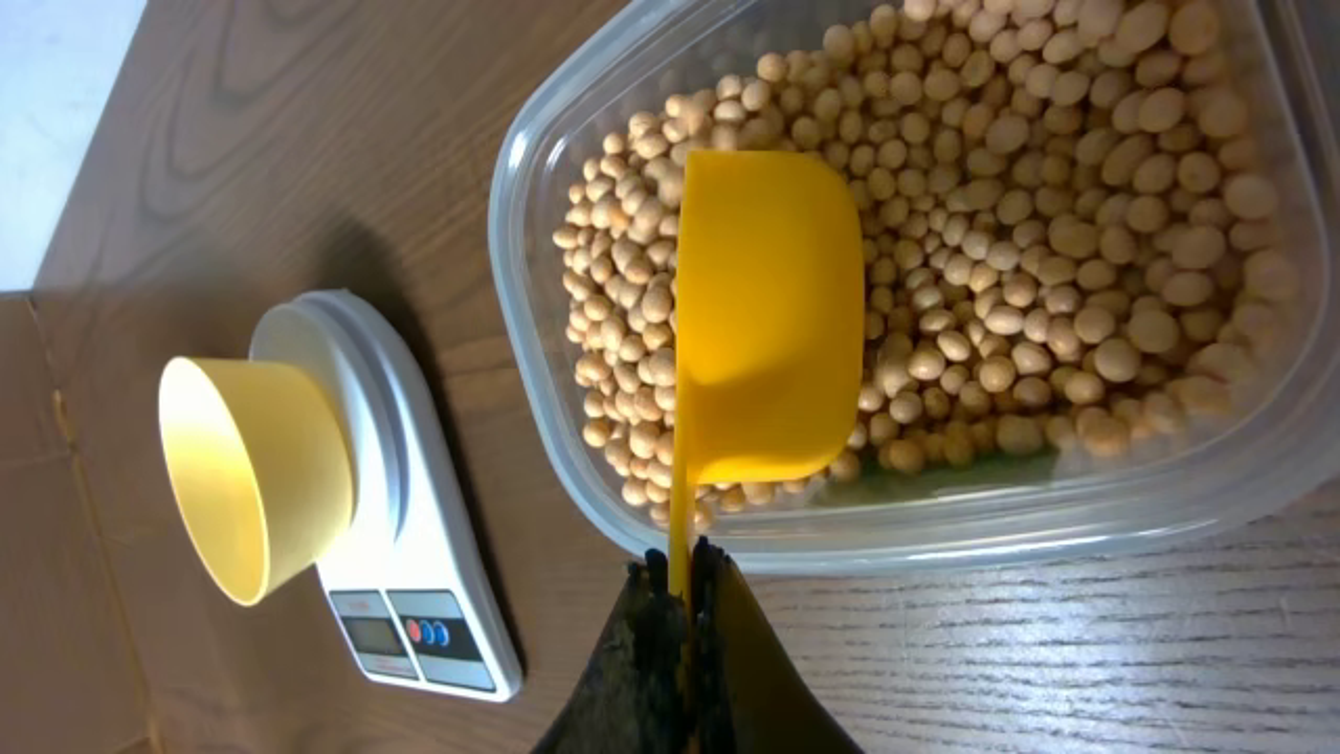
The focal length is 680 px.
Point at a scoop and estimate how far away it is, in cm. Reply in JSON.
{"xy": [769, 275], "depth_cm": 10.9}
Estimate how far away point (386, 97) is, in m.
0.317
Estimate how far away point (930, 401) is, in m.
0.135
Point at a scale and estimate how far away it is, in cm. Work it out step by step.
Pixel: (403, 568)
Edges: (312, 294), (442, 692)
Span in pixels = sqrt((442 - 312)^2 + (692 - 294)^2) = 419 px
Actual span ≈ 21.6 cm
Depth = focal length * actual span / span in pixels = 680 * 21.6 / 419 = 35.1 cm
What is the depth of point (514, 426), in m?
0.301
